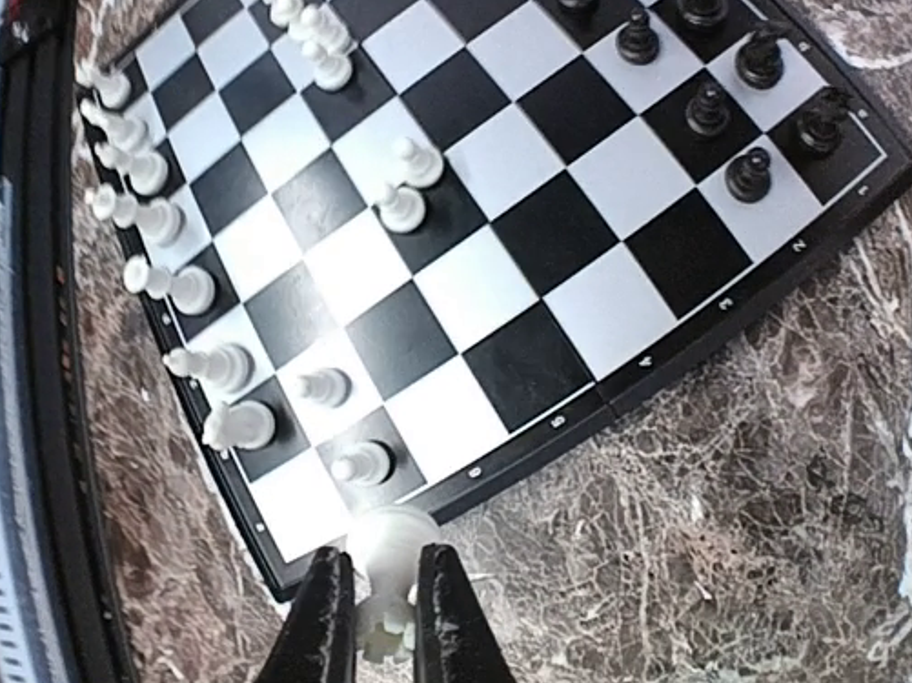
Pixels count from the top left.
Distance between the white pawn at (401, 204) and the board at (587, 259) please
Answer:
Around 2.5 inches.
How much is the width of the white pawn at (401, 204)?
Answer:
Around 0.6 inches.
